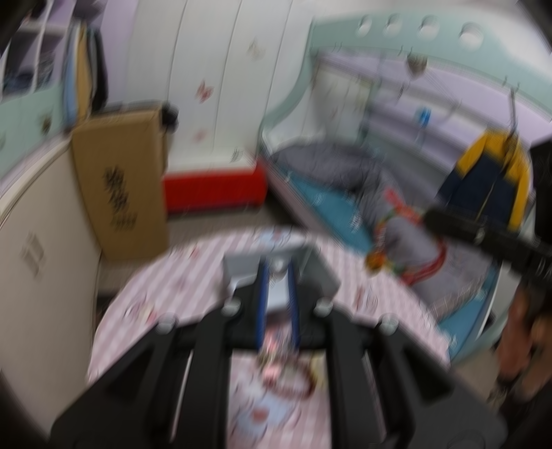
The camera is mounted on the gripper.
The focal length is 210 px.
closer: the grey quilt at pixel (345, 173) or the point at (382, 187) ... The point at (382, 187).
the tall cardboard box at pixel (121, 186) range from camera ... 799 millimetres.
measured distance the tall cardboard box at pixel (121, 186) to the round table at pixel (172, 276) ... 786 millimetres.
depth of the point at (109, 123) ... 615 millimetres.
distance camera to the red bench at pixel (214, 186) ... 1424 millimetres.
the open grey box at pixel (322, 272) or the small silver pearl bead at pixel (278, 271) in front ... The small silver pearl bead.
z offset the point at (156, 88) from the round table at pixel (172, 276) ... 831 millimetres.
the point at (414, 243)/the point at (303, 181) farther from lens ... The point at (303, 181).
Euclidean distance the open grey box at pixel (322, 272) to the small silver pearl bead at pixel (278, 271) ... 193 millimetres.
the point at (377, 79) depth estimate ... 1743 millimetres.
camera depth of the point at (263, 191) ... 1642 millimetres.
